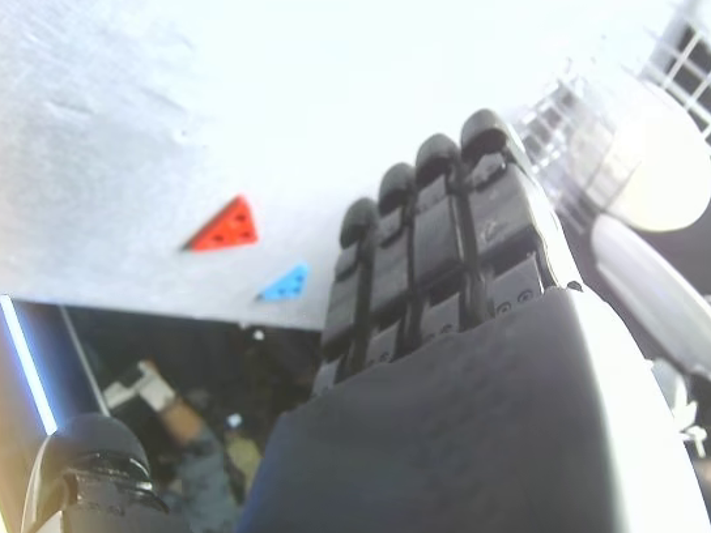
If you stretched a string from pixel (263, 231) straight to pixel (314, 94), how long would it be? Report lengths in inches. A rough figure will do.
Approx. 5 in
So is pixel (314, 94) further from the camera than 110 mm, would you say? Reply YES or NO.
YES
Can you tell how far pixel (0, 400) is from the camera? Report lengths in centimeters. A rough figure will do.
Approx. 44 cm
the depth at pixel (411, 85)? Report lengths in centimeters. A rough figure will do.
Approx. 31 cm
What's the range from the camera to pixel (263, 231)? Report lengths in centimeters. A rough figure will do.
Approx. 34 cm
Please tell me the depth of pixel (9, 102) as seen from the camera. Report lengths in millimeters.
Approx. 177 mm
